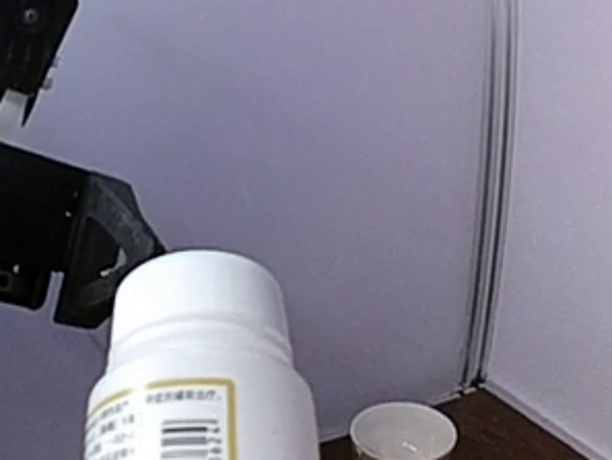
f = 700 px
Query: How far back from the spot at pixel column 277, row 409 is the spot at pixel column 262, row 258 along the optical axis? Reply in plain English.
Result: The spot at pixel column 262, row 258 is more remote from the camera than the spot at pixel column 277, row 409 by 69.7 centimeters.
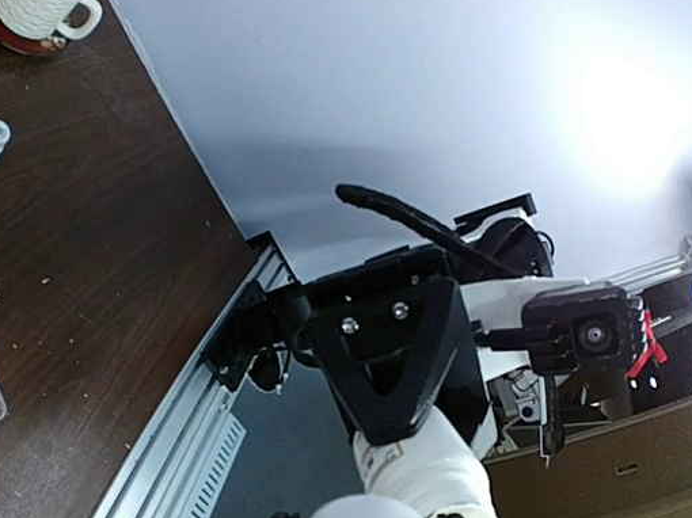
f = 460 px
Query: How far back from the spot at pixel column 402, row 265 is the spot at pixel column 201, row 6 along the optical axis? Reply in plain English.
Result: The spot at pixel column 201, row 6 is more remote from the camera than the spot at pixel column 402, row 265 by 45.2 centimeters.
